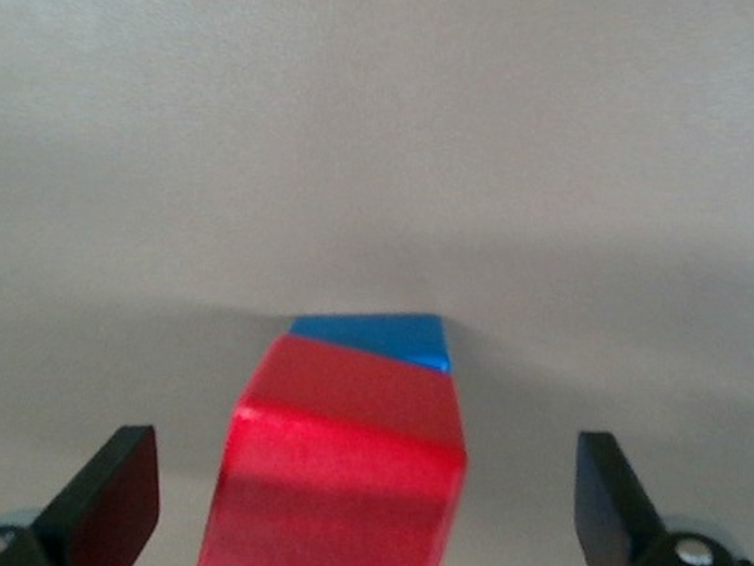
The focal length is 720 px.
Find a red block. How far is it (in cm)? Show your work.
Position in the image: (345, 454)
Edges: (222, 471), (448, 525)
Apparent size = √((448 − 222)² + (525 − 471)²) = 232 px
Real size ≈ 4.8 cm
Depth = focal length × real size / apparent size = 720 × 4.8 / 232 = 14.9 cm
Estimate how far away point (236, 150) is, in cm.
23.3
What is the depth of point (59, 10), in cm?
22.8
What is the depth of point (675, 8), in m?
0.234
